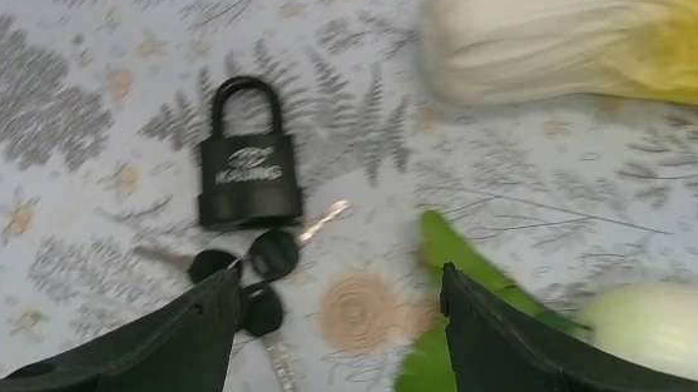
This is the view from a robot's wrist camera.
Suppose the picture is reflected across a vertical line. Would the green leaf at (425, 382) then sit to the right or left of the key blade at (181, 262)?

left

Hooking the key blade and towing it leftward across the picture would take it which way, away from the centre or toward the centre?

away from the centre

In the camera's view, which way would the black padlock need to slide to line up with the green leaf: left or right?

right

